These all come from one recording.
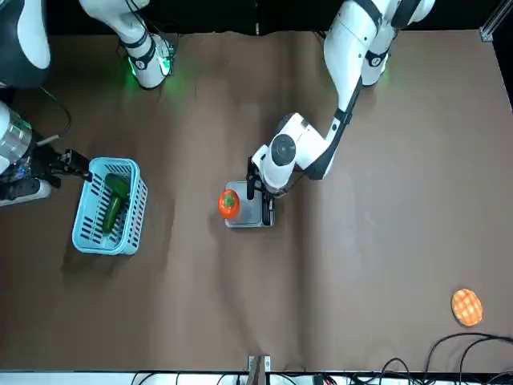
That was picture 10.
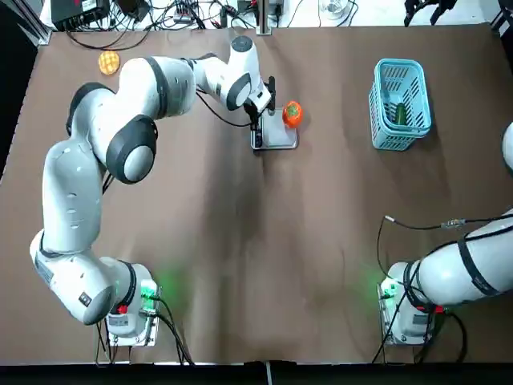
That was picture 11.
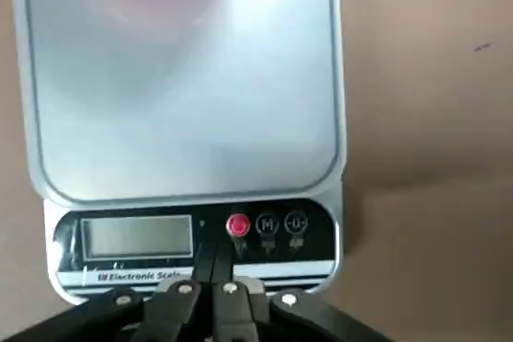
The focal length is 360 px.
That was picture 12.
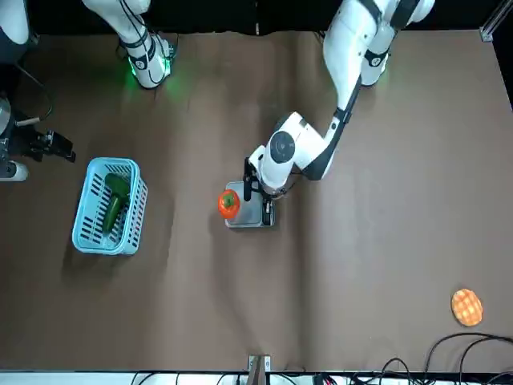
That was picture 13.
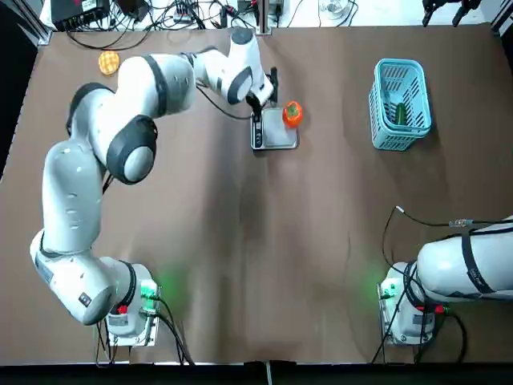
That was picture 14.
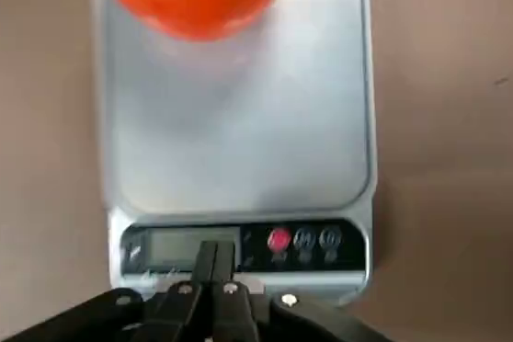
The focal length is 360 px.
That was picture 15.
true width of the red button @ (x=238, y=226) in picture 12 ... 1.2 centimeters
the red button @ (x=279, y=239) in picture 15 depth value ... 20.7 centimeters
